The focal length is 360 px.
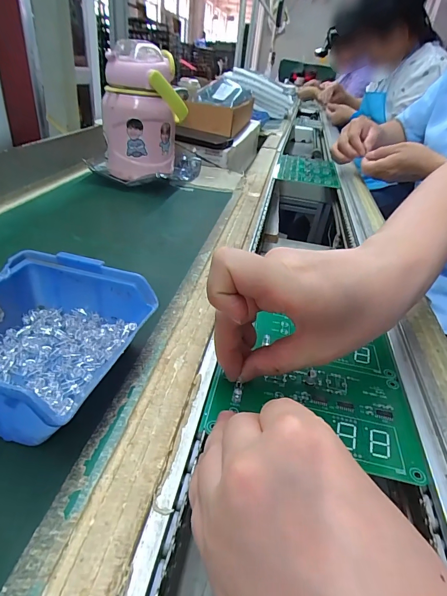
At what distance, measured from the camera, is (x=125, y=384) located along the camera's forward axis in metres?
0.21

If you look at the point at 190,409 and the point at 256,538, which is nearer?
the point at 256,538

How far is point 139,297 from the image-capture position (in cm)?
22.4

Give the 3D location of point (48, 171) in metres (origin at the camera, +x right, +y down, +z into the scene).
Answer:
(-0.232, -0.168, 0.472)

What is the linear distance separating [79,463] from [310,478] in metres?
0.11

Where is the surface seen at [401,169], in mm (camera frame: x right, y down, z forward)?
(299, -216, 599)

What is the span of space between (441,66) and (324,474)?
1.26 meters

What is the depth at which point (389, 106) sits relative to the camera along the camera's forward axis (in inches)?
43.04

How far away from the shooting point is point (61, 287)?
23.5cm

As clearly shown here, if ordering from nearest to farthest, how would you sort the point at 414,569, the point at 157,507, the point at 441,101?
the point at 414,569 < the point at 157,507 < the point at 441,101

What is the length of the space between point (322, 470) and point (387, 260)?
136 mm

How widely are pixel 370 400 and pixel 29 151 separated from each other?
0.46 meters

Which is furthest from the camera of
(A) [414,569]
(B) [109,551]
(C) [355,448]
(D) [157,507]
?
(C) [355,448]

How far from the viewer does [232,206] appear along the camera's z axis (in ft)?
1.55

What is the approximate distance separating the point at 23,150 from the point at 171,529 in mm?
440

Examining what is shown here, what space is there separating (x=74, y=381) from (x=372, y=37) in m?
1.64

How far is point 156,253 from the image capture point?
37.2 cm

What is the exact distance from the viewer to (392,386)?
247 millimetres

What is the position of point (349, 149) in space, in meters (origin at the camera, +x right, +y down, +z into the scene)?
(0.230, -0.270, 0.648)

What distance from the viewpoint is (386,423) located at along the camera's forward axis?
0.22 m

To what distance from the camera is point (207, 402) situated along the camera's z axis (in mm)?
214

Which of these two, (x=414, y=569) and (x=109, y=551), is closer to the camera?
(x=414, y=569)

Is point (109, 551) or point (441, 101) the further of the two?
point (441, 101)
